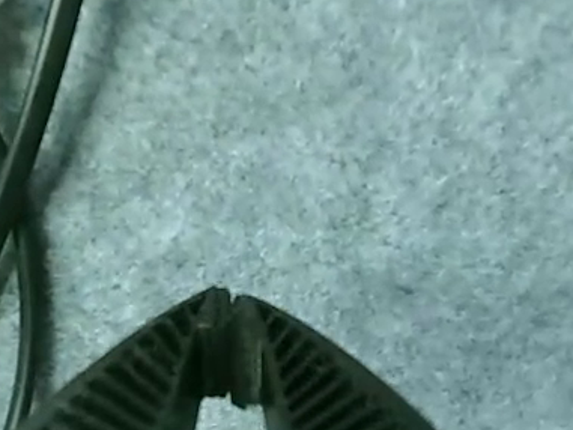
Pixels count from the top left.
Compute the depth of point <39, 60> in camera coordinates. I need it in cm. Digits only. 12.9
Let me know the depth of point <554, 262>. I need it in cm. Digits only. 15.2
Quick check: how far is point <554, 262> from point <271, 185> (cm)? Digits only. 6.5
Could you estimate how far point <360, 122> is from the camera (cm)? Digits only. 14.3
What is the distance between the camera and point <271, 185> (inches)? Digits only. 5.8
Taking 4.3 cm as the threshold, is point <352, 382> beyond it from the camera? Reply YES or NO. YES.
